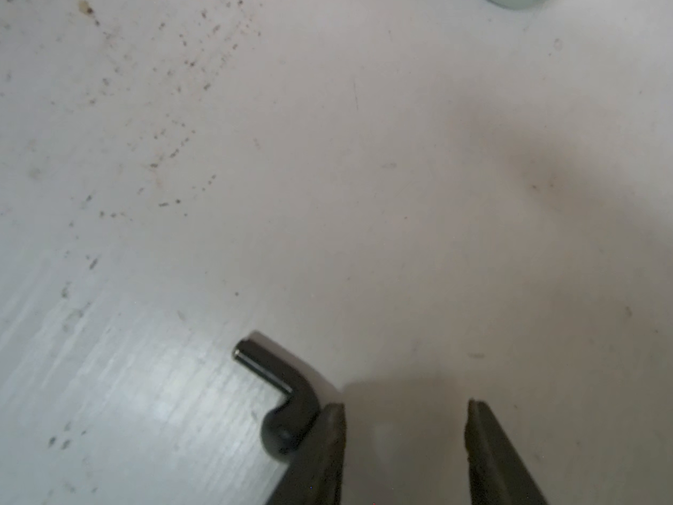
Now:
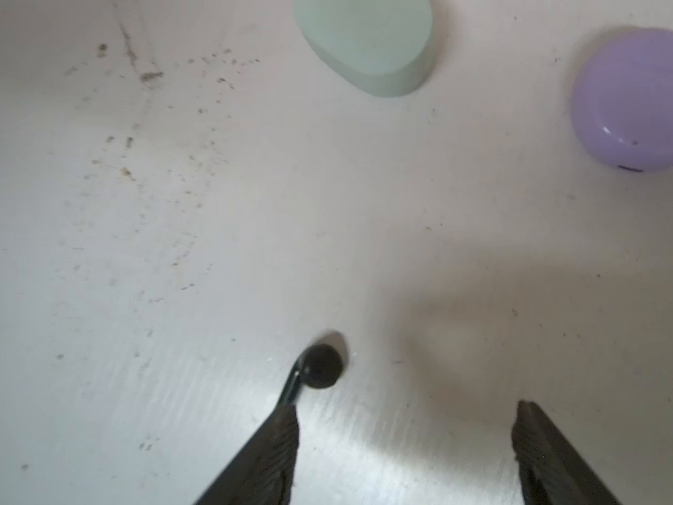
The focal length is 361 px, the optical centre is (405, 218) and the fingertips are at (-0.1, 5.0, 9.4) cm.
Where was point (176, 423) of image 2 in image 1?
[119, 410]
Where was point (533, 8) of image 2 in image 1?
out of view
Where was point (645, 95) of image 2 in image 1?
out of view
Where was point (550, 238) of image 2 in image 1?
out of view
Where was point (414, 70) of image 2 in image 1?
out of view
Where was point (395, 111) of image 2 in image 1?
[507, 28]
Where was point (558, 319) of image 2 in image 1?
out of view
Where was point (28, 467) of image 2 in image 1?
out of view
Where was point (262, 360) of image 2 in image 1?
[277, 330]
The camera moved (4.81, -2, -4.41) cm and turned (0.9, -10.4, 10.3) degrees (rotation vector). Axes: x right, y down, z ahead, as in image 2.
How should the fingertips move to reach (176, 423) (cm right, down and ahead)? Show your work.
Match in image 1: (119, 410)
Lens distortion: small
Corrected for the turn = (119, 410) rotated by (-0.9, 10.4, -10.3) degrees = (245, 435)
Parallax in x = 245 - 176 = 69 px
Pixels from centre = 245 - 405 = -160 px
Depth = (focal length * move right - pixels from centre * move ahead) / parallax = (361 * 4.81 - (-160) * (-4.41)) / 69 = (1736.41 - 705.6) / 69 = 1030.81 / 69 = 14.9 cm
Right of the camera: about -9.5 cm
Down from the camera: about 8.0 cm
Offset = (right, down, depth) - fingertips = (-9.5, 8.0, 14.9) - (-0.1, 5.0, 9.4) = (-9.4, 3.0, 5.5) cm
Between the fingers? no
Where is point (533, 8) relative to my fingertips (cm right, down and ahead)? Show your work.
Match in image 1: out of view, so can't triangulate
Depth by eye: about 15.5 cm
Right of the camera: about 5.4 cm
Down from the camera: about -8.4 cm
Offset = (right, down, depth) - fingertips = (5.4, -8.4, 15.5) - (-0.1, 5.0, 9.4) = (5.5, -13.4, 6.1) cm
Between the fingers? no
